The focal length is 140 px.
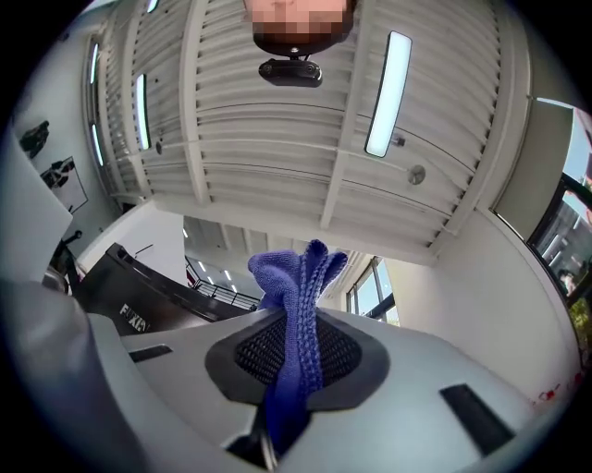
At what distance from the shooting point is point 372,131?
3.098 feet

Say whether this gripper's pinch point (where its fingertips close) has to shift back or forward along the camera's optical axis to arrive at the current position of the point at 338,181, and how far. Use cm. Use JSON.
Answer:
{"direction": "forward", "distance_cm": 132.2}

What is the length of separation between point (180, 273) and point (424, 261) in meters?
6.642

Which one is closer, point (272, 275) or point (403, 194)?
point (272, 275)

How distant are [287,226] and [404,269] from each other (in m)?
2.599

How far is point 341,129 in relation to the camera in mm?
1136

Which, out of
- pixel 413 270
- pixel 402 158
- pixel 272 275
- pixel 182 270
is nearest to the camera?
pixel 272 275

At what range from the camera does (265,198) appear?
77.27 inches

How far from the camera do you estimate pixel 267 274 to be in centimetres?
10.3

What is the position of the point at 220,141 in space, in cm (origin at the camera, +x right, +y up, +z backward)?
(-105.9, 128.9, -149.0)

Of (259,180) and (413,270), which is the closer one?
(259,180)

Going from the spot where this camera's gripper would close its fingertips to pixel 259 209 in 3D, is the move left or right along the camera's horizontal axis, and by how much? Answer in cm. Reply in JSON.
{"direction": "left", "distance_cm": 62.0}

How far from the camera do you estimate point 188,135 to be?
1.267 m

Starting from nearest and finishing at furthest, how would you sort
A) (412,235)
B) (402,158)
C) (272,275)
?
(272,275)
(402,158)
(412,235)

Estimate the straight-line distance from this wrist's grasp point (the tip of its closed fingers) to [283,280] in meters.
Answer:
0.024

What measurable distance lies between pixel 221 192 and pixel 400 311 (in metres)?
4.006

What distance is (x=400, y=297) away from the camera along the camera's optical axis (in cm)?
248.0

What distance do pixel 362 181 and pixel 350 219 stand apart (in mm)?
573

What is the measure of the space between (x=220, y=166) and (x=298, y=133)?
119.3 cm

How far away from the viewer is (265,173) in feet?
5.646

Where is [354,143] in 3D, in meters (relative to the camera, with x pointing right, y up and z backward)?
(0.598, 1.054, -1.318)

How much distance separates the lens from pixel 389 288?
11.067 feet

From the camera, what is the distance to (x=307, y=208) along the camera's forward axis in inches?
76.88

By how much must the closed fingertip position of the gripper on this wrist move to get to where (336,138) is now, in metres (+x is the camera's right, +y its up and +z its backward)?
(0.395, 1.154, -1.206)

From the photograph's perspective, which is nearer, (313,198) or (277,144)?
(277,144)

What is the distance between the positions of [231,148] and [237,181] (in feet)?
1.551

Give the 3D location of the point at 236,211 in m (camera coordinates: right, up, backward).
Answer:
(-0.986, 0.427, -2.019)
